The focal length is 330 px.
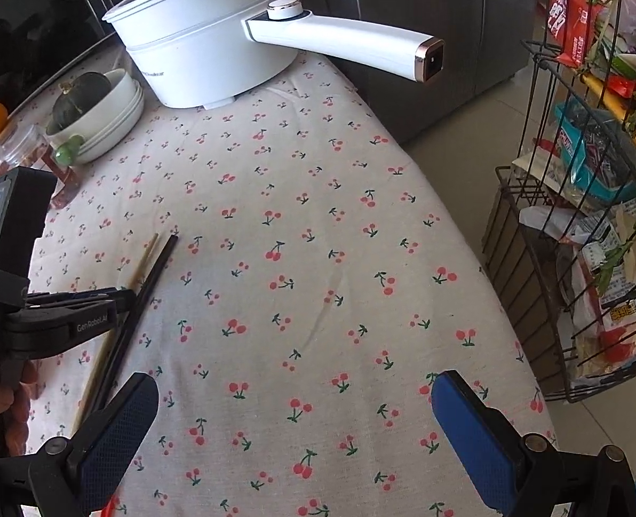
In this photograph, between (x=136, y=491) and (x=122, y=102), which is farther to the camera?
(x=122, y=102)

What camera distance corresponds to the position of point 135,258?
27.5 centimetres

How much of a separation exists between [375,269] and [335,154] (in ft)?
0.418

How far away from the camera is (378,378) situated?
18.8 cm

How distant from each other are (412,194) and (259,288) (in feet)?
0.467

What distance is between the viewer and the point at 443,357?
0.186 metres

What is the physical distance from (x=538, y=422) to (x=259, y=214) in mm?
262

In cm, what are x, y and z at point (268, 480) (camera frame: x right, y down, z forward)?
(-2.8, 13.3, 16.3)

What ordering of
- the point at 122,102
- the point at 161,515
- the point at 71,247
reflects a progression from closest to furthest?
1. the point at 161,515
2. the point at 71,247
3. the point at 122,102

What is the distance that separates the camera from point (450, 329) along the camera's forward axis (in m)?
0.194

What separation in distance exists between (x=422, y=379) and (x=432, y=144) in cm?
65.2

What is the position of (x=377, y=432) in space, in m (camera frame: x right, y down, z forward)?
(0.036, 0.100, 0.170)

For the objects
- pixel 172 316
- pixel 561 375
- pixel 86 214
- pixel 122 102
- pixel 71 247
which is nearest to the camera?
pixel 172 316

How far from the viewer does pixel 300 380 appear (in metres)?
0.196

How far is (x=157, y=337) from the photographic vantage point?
8.98 inches

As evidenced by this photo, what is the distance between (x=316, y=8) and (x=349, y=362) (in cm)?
52.5

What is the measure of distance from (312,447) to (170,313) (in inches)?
5.86

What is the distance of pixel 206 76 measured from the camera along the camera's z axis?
330 millimetres

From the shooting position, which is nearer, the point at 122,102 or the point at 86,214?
the point at 86,214

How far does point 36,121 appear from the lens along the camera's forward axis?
0.417 m

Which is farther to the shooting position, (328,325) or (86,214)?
(86,214)

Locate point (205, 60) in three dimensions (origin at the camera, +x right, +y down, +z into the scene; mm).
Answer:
(-123, -229, 310)

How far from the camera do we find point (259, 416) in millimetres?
187
